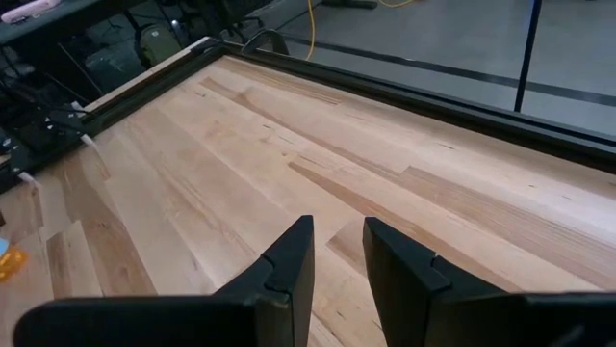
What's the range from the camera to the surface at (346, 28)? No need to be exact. It's roughly 279cm from the lens.
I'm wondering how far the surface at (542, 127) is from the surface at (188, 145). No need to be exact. My estimate is 43cm.
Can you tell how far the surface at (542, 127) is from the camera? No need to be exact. The camera is 27cm from the surface at (542, 127).
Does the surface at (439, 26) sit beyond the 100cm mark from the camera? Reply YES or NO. YES
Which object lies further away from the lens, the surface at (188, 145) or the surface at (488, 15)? The surface at (488, 15) is deeper.
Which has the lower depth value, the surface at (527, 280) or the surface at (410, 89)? The surface at (527, 280) is in front.
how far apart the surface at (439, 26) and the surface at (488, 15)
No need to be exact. Close to 34cm.
